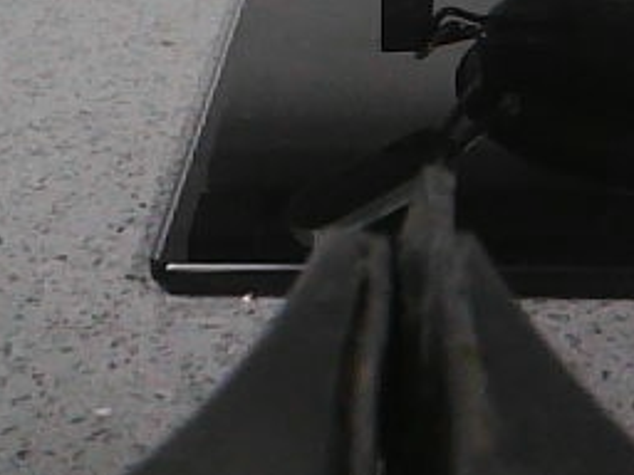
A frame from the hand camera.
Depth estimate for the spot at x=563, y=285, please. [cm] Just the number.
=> 25.6
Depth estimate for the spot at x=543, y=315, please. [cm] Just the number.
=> 24.7
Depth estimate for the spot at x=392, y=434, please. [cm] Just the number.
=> 11.0
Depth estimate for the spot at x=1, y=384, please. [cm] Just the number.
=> 23.8
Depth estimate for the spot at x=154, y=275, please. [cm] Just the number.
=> 26.3
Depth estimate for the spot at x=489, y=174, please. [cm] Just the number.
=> 28.8
